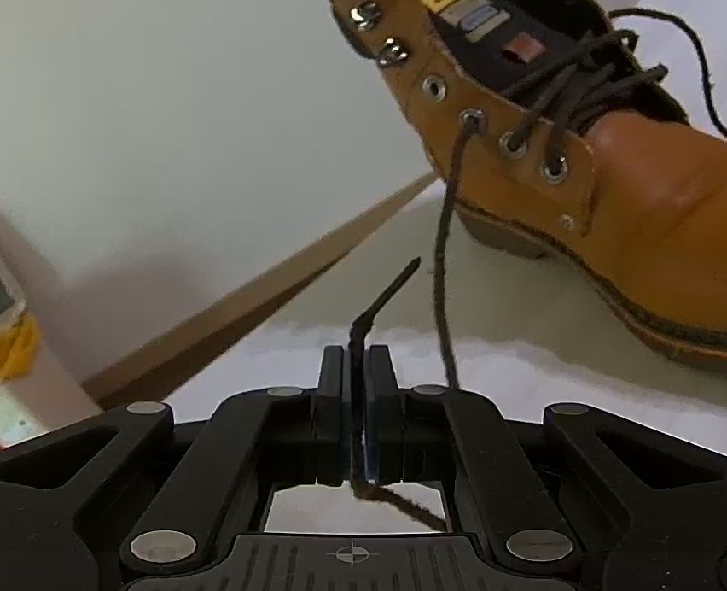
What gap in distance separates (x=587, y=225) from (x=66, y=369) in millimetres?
1800

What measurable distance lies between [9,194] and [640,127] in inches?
63.60

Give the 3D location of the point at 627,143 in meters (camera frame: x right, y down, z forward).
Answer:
(0.107, -0.058, 0.237)

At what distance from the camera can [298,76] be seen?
1550 mm

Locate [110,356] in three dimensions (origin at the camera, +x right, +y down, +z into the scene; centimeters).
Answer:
(-73.5, 19.4, 177.1)

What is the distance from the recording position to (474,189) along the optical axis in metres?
0.300

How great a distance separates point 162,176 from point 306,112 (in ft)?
1.348

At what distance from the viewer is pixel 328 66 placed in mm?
1561

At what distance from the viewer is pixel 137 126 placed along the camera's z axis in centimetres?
149.2

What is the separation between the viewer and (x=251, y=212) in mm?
1692

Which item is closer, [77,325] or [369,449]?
[369,449]

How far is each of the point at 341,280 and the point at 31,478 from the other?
0.364m

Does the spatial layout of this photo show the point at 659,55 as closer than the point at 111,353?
Yes

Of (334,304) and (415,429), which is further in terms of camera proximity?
(334,304)

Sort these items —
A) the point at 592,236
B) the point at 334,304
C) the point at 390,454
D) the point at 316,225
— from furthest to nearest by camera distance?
the point at 316,225
the point at 334,304
the point at 592,236
the point at 390,454

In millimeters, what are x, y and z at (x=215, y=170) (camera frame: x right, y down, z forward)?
(-385, -320, 1609)

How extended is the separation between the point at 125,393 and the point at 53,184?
65.3 centimetres

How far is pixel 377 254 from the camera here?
0.438 m

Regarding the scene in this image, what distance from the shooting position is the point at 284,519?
0.299 metres

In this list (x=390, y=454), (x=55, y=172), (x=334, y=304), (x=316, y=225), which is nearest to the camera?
(x=390, y=454)

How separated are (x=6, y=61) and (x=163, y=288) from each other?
0.746 metres

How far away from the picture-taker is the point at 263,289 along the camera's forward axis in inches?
71.44

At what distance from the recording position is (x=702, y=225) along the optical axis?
8.33 inches
